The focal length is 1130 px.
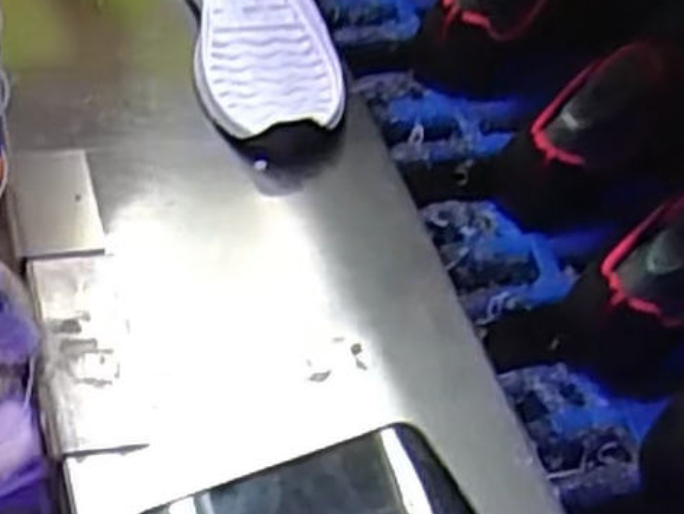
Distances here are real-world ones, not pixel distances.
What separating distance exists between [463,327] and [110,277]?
0.207 meters

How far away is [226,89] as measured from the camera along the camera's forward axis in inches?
31.00

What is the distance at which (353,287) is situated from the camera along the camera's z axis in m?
0.673

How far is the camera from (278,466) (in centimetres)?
55.5

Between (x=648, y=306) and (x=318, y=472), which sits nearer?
(x=318, y=472)

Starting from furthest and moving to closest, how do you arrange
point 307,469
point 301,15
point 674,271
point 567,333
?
point 301,15 → point 567,333 → point 674,271 → point 307,469

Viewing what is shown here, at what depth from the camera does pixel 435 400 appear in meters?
0.621

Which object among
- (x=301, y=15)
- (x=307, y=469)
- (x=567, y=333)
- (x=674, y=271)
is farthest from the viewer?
(x=301, y=15)

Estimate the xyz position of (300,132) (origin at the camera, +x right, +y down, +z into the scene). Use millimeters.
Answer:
(-28, -82, 763)

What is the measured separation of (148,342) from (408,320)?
0.156 m

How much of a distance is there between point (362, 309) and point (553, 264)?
0.175 metres

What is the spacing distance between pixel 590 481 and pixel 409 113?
33.3cm

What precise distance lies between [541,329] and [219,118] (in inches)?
9.88

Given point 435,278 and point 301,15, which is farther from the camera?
point 301,15

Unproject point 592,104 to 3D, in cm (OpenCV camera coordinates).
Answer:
(16.0, -9.6, 74.9)

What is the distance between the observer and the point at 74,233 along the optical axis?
684 mm

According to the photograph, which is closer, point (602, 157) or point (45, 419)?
point (45, 419)

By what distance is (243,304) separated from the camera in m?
0.632

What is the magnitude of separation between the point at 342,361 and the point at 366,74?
0.336m

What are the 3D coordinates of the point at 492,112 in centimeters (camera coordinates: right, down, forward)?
(11.4, -10.9, 88.2)

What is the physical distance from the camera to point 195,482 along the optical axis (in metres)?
0.541

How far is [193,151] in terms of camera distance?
0.727 m

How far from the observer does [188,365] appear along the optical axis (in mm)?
597
